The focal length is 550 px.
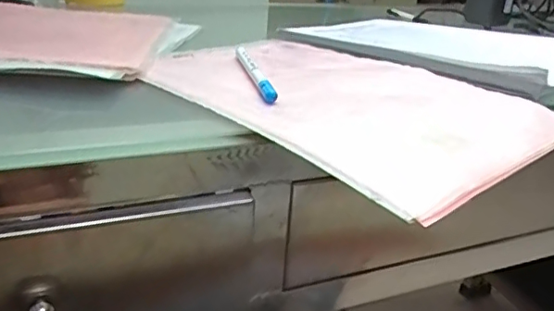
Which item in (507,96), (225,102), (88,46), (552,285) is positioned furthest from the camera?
(552,285)

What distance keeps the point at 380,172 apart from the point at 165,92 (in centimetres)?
18.1

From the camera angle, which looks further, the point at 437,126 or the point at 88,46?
the point at 88,46

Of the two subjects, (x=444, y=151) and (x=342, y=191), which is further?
(x=342, y=191)

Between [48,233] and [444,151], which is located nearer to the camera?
[48,233]

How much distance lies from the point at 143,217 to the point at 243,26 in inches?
24.34

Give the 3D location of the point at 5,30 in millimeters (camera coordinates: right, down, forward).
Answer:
(-307, -142, 620)

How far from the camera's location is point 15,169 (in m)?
0.287

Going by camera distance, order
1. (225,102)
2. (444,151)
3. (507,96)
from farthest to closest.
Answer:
(507,96)
(225,102)
(444,151)

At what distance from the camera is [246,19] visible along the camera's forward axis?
0.894m

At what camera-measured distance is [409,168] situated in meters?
0.310

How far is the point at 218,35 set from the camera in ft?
2.729

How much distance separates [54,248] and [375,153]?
189mm

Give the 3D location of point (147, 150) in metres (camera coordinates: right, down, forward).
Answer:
(-0.075, -0.003, 0.321)

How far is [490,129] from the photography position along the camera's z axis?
0.370 meters

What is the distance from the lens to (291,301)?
0.407 meters

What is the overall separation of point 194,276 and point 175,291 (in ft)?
0.047

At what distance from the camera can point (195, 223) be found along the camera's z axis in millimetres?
331

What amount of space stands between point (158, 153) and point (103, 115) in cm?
10.2

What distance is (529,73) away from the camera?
45.0 centimetres

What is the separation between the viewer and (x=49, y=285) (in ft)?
1.044

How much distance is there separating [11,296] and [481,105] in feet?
1.101

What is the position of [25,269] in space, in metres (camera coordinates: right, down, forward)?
(-0.140, 0.064, 0.306)
